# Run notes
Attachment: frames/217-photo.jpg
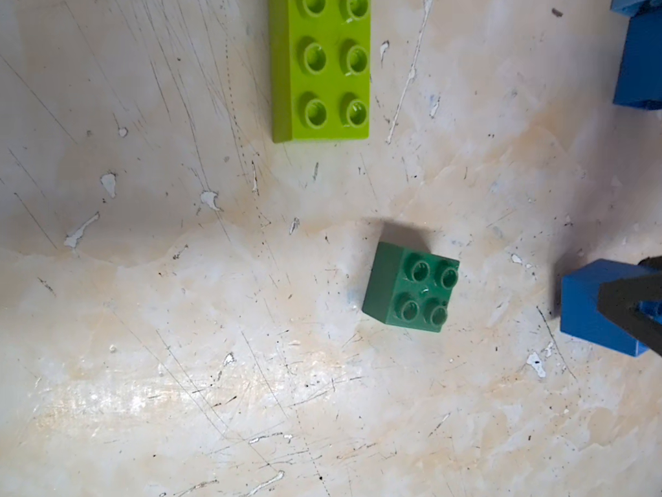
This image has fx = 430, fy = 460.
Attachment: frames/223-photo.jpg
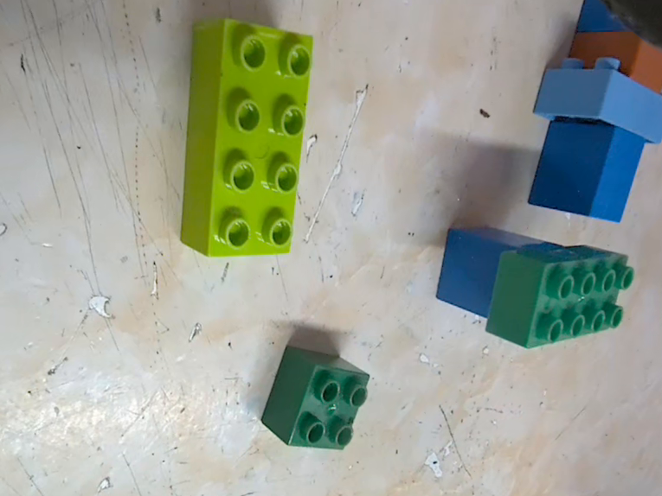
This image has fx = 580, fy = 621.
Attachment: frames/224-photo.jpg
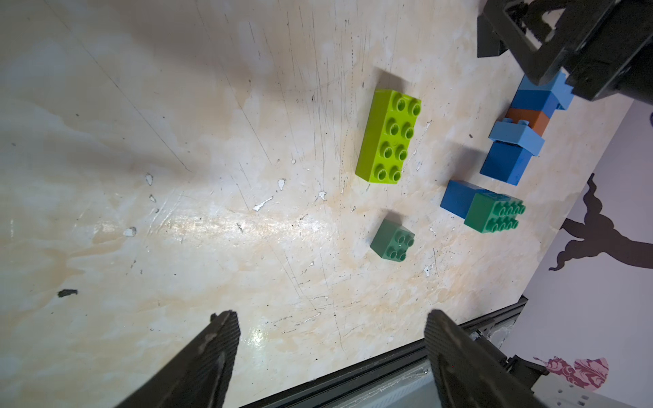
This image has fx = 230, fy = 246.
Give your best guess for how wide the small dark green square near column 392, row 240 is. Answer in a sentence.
A gripper closing on the small dark green square near column 392, row 240 needs an opening of about 36 millimetres.

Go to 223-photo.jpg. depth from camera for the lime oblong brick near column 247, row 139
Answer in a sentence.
The lime oblong brick near column 247, row 139 has a depth from the camera of 173 millimetres.

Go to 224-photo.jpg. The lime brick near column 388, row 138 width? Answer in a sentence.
A gripper closing on the lime brick near column 388, row 138 needs an opening of about 36 millimetres.

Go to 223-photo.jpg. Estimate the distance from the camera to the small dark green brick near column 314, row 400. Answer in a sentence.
From the look of it, the small dark green brick near column 314, row 400 is 220 millimetres from the camera.

